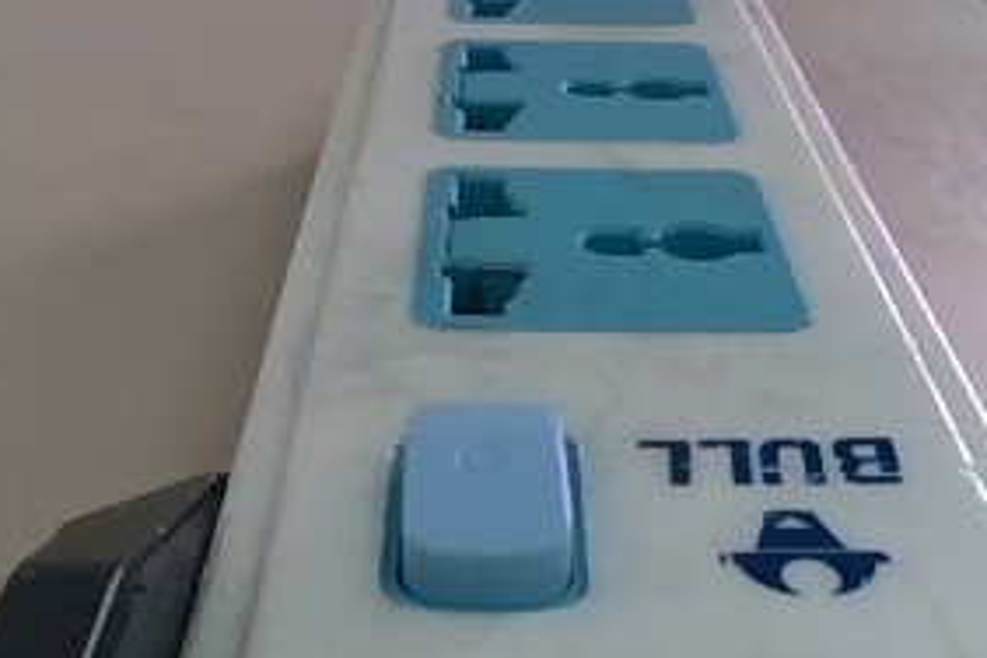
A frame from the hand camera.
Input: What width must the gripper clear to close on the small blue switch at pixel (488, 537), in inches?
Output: 0.4 inches
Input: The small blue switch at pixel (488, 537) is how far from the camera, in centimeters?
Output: 8.6 centimeters
